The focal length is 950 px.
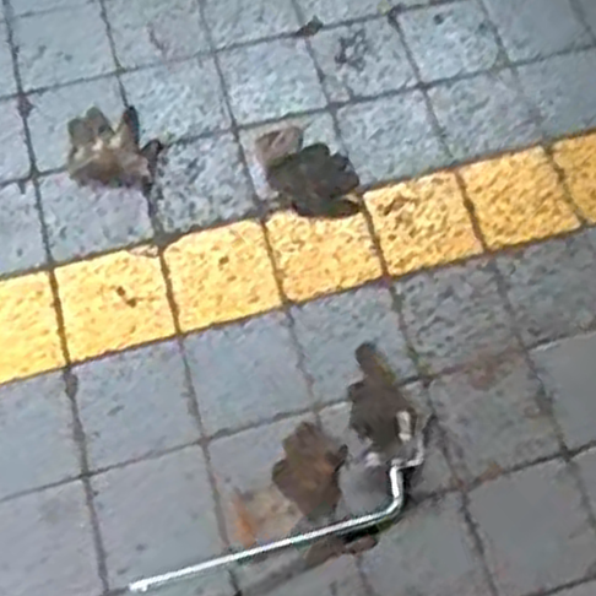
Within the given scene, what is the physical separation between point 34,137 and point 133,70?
0.19m

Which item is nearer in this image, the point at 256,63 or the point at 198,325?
the point at 198,325

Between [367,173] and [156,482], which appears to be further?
[367,173]

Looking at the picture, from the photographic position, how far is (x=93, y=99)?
1.54 meters

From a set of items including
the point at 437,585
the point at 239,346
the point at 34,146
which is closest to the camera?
the point at 437,585

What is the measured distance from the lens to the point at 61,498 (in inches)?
50.76

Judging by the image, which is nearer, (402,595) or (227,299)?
(402,595)

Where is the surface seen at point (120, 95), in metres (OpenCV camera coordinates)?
(-0.286, -0.329, 1.544)

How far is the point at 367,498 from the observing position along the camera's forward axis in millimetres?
1259

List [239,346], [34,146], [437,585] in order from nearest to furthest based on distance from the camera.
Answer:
[437,585] → [239,346] → [34,146]

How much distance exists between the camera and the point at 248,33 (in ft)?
5.23

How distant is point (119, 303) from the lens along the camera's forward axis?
1.40 metres

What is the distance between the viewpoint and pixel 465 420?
1.30 meters

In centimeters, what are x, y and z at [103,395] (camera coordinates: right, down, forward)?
(-26.4, 13.2, 134.1)

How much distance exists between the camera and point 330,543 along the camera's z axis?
1243 millimetres

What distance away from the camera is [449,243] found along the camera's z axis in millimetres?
1415

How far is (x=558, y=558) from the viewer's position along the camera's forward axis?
122.8 cm

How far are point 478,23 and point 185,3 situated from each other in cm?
49.9

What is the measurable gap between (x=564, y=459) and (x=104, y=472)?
0.61m

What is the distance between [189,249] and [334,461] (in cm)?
38.2

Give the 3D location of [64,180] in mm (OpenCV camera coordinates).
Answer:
(-352, -178, 1462)

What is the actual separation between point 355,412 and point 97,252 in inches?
17.95

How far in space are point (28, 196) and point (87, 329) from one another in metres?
0.23
